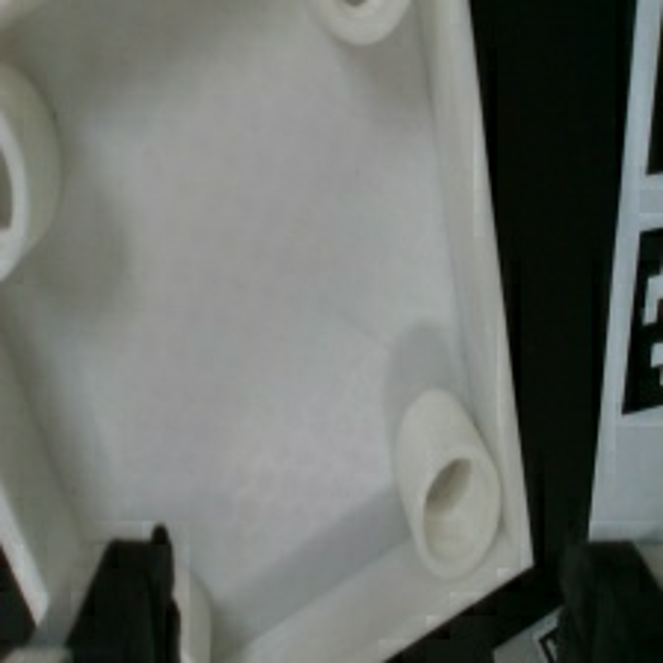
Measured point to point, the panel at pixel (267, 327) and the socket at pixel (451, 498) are eighty-two millimetres apart.
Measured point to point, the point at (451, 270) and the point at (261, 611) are one hundred twelve millimetres apart.
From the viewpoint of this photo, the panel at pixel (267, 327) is one hundred seventy-three millimetres away.
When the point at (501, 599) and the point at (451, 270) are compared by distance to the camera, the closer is the point at (451, 270).
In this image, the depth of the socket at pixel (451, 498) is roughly one hundred eighty-six millimetres.
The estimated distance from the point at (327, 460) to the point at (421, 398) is forty-one millimetres.
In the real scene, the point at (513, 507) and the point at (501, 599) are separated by fifty-nine millimetres, point to point.
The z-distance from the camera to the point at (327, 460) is one hundred eighty-nine millimetres.
